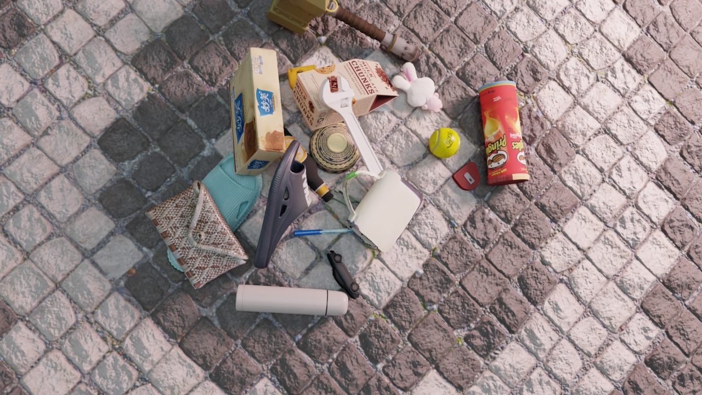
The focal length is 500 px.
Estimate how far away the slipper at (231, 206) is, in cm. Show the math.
Edge pixels: (259, 174), (181, 271)
Physical span across the line of sight ~ 25.1 cm
Apparent span = sqrt((259 - 181)**2 + (271 - 174)**2) = 124 px
Distance = focal length * physical span / apparent span = 500 * 25.1 / 124 = 101.2 cm
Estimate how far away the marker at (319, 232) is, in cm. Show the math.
Edge pixels: (293, 233), (352, 230)
Physical span across the line of sight ~ 12.4 cm
Apparent span = sqrt((352 - 293)**2 + (233 - 230)**2) = 59 px
Distance = focal length * physical span / apparent span = 500 * 12.4 / 59 = 105.1 cm
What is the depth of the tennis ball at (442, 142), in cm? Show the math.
Edge pixels: (429, 142), (460, 142)
Physical span across the line of sight ~ 6.8 cm
Apparent span = 460 - 429 = 31 px
Distance = focal length * physical span / apparent span = 500 * 6.8 / 31 = 109.7 cm
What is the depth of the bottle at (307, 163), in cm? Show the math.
Edge pixels: (283, 127), (329, 200)
Physical span across the line of sight ~ 18.0 cm
Apparent span = sqrt((329 - 283)**2 + (200 - 127)**2) = 86 px
Distance = focal length * physical span / apparent span = 500 * 18.0 / 86 = 104.7 cm
